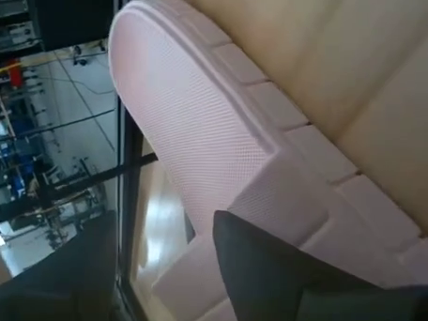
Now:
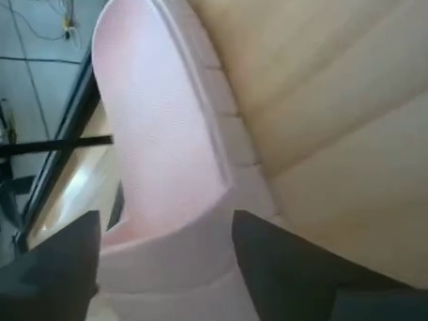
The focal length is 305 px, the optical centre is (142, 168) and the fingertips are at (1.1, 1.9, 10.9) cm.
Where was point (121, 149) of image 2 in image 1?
[163, 155]
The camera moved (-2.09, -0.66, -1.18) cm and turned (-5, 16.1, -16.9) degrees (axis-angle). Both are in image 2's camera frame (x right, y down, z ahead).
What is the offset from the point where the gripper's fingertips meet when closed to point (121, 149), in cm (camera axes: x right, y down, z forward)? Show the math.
Match in image 1: (163, 155)
Lens distortion: small
With the camera's turn undone = (163, 155) rotated by (5, -16.1, 16.9) degrees = (84, 122)
Shift in x = 84 - 121 = -37 px
Pixels from centre = 84 - 142 = -58 px
Depth = (focal length * move right - pixels from centre * move ahead) / shift = (305 * (-2.09) - (-58) * (-1.18)) / (-37) = (-637.45 - 68.44) / (-37) = -705.89 / (-37) = 19.1 cm
Right of the camera = (x - centre x) * depth / focal length = (121 - 142) * 19.1 / 305 = -1.3 cm
Down from the camera = (y - centre y) * depth / focal length = (149 - 168) * 19.1 / 305 = -1.2 cm
Offset = (right, down, depth) - fingertips = (-1.3, -1.2, 19.1) - (1.1, 1.9, 10.9) = (-2.4, -3.1, 8.2) cm
Between the fingers? no
